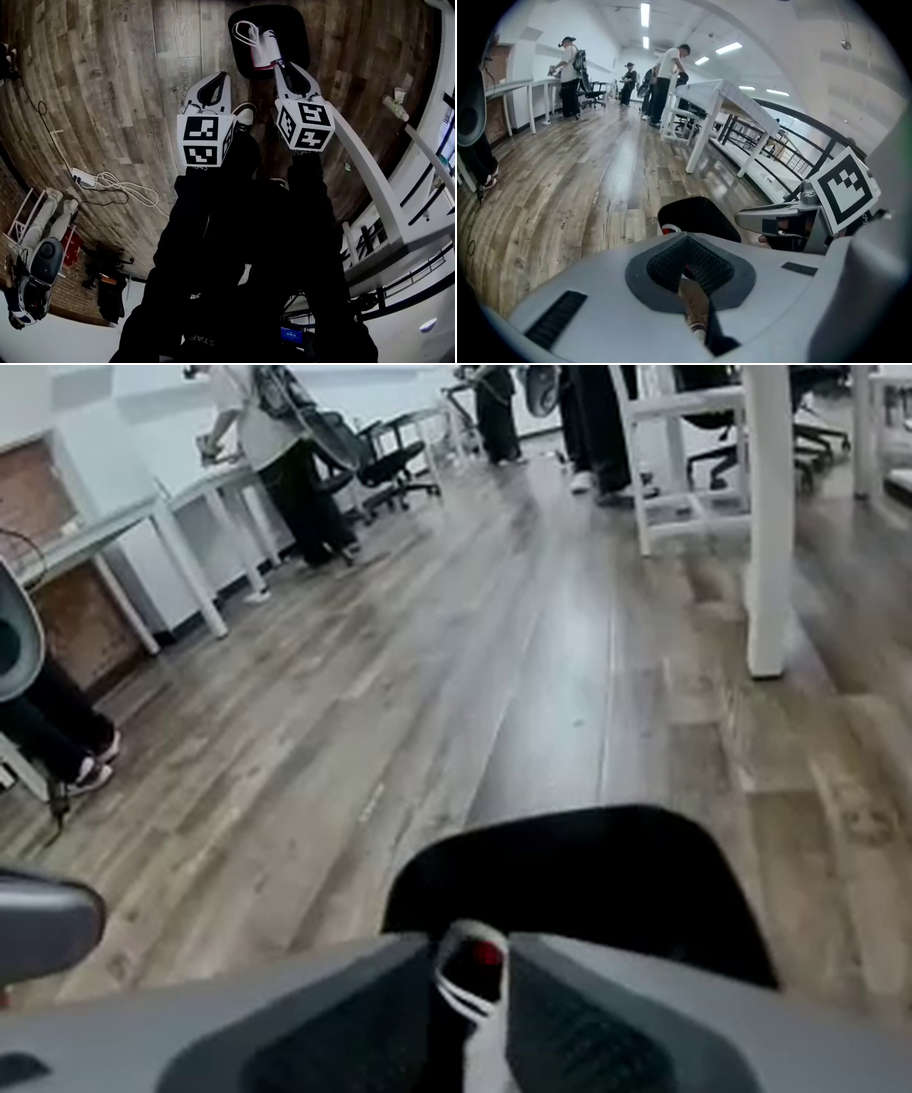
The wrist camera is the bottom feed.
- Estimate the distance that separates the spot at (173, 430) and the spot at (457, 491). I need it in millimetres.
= 2082
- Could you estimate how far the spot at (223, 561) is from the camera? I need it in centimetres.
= 274.0
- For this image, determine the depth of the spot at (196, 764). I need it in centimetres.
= 109.7
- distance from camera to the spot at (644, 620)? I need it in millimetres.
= 934
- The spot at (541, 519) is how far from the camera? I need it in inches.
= 74.3
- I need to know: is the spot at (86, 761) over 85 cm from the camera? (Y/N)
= Y.
